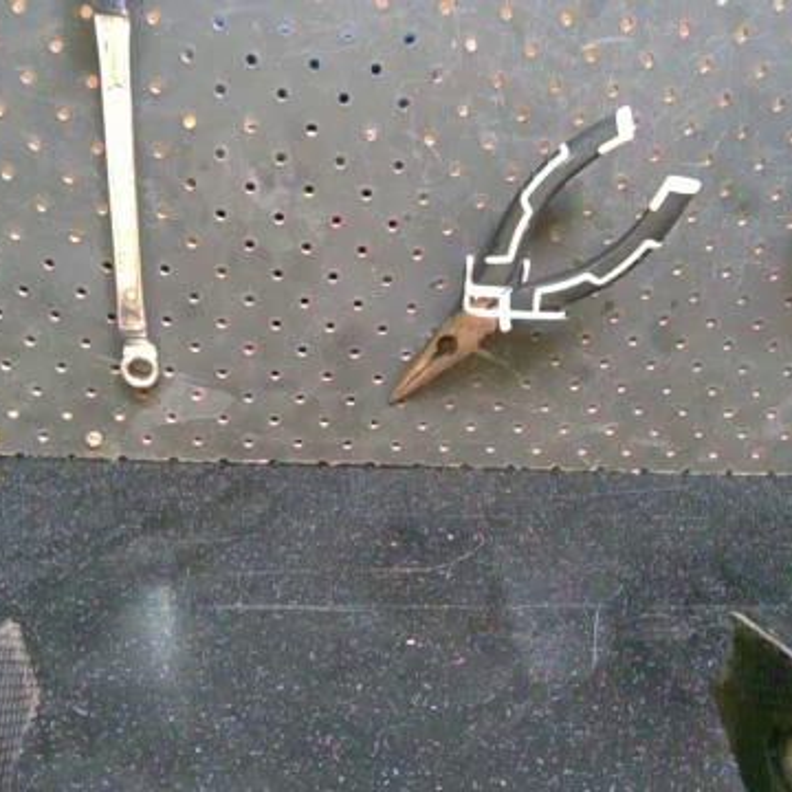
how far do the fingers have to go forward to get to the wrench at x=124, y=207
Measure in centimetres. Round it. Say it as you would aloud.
Twenty-four centimetres.
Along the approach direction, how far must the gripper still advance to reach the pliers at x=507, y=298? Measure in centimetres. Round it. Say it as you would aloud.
Twenty-four centimetres.
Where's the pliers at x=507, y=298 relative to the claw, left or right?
Right.
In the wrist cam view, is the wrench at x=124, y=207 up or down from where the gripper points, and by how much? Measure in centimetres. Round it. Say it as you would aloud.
One centimetre up.
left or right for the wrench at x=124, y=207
Left.
